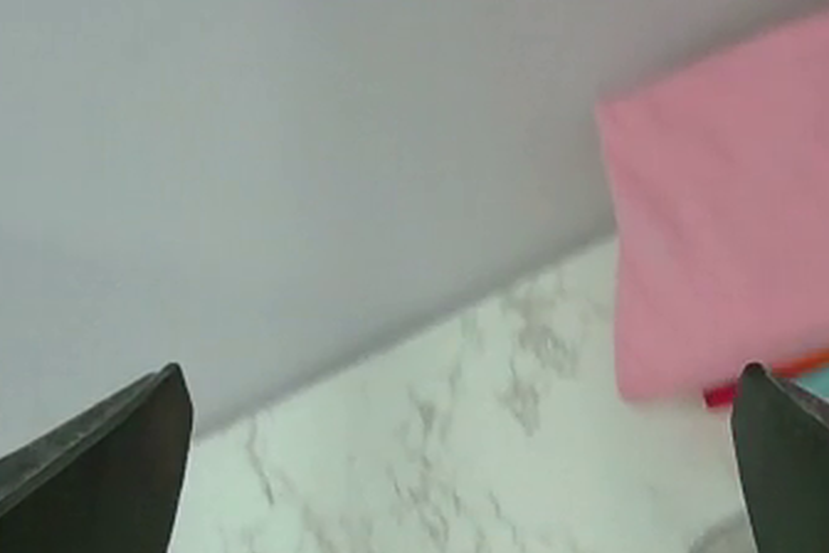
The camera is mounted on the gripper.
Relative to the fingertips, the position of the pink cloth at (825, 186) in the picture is higher.
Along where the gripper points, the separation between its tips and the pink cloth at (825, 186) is 29.2 centimetres.
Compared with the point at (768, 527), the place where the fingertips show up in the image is higher.
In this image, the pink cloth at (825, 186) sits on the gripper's right.
